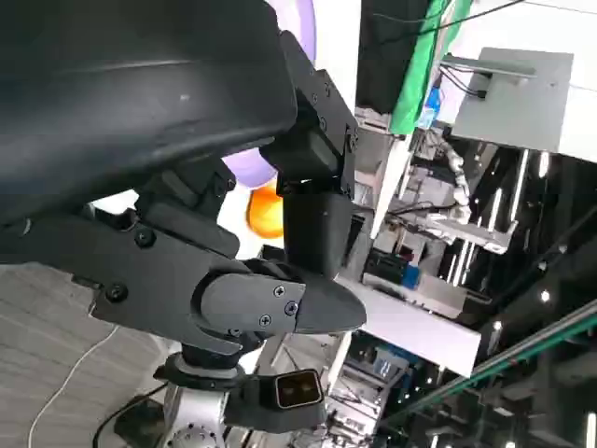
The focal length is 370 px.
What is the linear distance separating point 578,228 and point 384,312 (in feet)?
6.07

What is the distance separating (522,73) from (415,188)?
55.92 inches

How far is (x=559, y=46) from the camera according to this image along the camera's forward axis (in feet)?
5.87

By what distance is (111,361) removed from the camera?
1.48 metres

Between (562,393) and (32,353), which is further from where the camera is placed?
(562,393)

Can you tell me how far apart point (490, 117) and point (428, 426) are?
4195 mm

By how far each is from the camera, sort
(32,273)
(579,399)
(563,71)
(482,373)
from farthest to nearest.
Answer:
(482,373) > (579,399) > (563,71) > (32,273)

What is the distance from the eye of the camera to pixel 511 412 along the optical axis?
3443 millimetres

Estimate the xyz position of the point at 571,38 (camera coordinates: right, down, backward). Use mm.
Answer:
(1287, -901, -1746)

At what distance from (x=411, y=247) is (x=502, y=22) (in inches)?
115.85

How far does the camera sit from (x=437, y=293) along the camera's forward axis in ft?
13.81

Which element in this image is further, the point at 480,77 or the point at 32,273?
the point at 480,77

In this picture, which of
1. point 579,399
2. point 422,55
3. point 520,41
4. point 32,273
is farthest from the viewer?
point 579,399

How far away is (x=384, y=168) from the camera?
1.13 meters

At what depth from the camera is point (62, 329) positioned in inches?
47.46

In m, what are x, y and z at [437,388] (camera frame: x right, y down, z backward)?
(1.531, 1.867, -4.155)

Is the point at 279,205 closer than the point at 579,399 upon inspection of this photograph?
Yes

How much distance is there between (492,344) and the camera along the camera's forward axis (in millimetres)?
3941

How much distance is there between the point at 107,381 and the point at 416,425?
159.15 inches

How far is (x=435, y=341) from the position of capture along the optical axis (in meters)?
2.85

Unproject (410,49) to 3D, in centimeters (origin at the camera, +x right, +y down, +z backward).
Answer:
(24.4, -40.0, -82.8)

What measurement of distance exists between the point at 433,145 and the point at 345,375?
3.12 meters

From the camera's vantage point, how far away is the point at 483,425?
358.0cm
